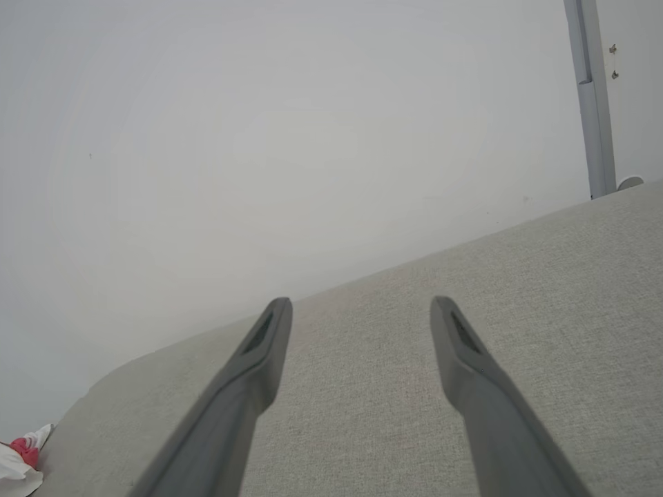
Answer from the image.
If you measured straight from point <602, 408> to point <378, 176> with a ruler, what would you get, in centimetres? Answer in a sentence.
The Euclidean distance from point <602, 408> to point <378, 176> measures 45.4 centimetres.
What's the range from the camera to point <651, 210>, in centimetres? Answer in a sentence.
Relative to the camera, point <651, 210> sits at a depth of 33.9 centimetres.
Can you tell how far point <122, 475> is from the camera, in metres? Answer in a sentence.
The range from the camera to point <122, 475> is 0.377 metres.
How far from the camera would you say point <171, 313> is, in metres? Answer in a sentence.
The estimated depth of point <171, 313> from the camera is 0.789 metres.
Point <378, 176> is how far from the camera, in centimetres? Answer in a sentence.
The estimated depth of point <378, 176> from the camera is 58.8 centimetres.
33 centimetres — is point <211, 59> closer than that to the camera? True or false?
false
